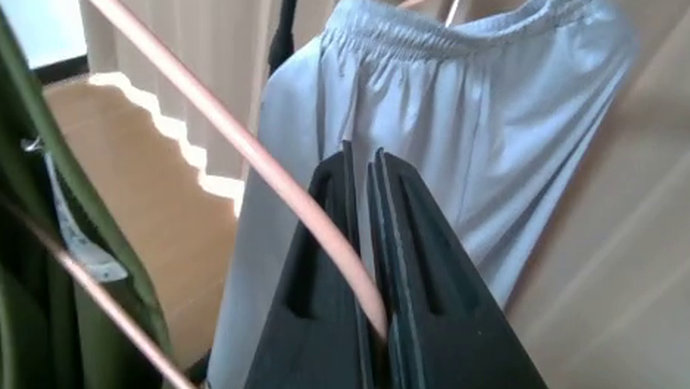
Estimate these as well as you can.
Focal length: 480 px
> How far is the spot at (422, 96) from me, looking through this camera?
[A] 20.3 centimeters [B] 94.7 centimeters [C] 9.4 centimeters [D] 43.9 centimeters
D
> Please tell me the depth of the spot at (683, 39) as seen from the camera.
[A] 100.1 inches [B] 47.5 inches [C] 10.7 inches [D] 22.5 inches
D
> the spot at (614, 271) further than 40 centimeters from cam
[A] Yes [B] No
A
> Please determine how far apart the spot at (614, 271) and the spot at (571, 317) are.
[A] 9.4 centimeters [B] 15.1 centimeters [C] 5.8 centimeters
B
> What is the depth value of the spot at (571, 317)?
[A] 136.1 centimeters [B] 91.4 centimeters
B
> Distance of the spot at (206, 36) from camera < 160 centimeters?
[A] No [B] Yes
B
